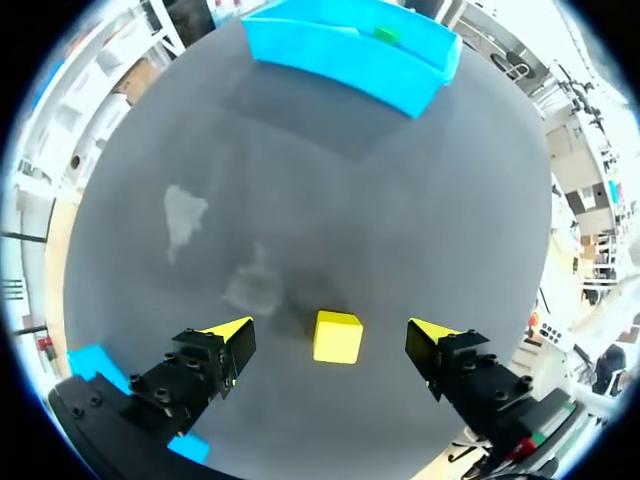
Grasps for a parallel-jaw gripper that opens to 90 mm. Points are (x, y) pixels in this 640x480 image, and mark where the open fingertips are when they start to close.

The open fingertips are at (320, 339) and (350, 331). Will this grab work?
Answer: No

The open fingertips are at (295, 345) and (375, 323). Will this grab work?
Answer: Yes

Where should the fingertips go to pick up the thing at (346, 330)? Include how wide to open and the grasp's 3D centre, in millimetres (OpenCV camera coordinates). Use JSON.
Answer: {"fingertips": [[301, 327], [366, 335]], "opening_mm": 53, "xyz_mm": [4, 69, 155]}

